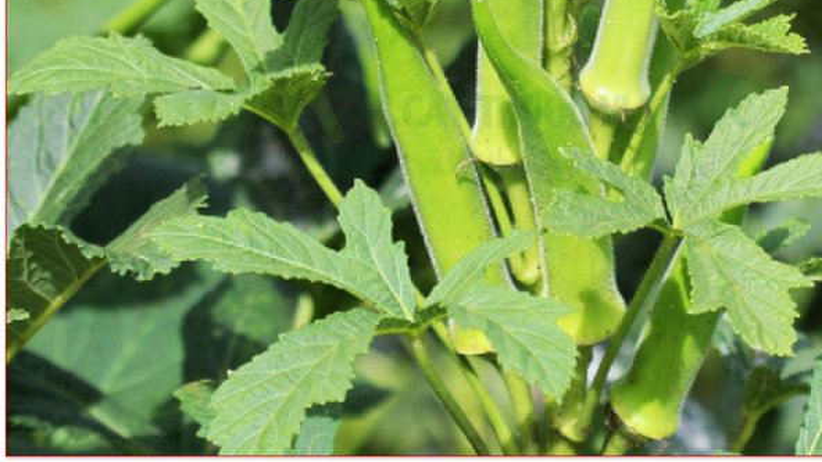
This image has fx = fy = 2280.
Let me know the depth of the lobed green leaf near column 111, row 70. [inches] 31 in
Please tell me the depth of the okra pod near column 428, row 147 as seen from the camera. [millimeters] 800 mm
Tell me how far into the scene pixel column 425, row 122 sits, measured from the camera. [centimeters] 80 cm
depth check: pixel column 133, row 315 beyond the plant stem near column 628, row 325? yes
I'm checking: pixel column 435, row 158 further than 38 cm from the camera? yes
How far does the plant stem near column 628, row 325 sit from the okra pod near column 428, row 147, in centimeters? 10 cm
